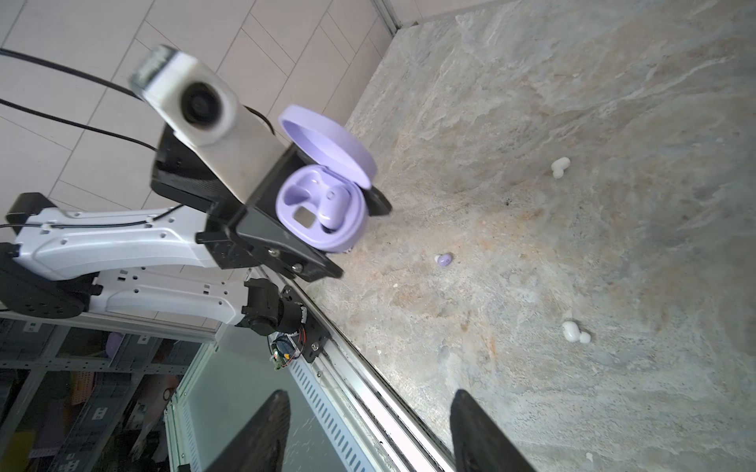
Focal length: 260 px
Input: In the camera view, does sliding the white earbud at pixel (575,331) away from the seated lilac earbud at pixel (333,205) mean moving it left or right?
Output: right
Input: To spot the white earbud at pixel (575,331) near the end of an edge-to-edge sweep of the photo, should the sweep begin at the right or left edge?
Output: left
Input: First claim: the seated lilac earbud at pixel (333,205) is nearer the camera than the white earbud at pixel (575,331). Second claim: the white earbud at pixel (575,331) is nearer the camera than the seated lilac earbud at pixel (333,205). Which is true, the second claim or the first claim?
Output: the first claim
Input: Scanning this photo from bottom to top, which do you reach first, the seated lilac earbud at pixel (333,205) or the white earbud at pixel (575,331)?
Output: the white earbud
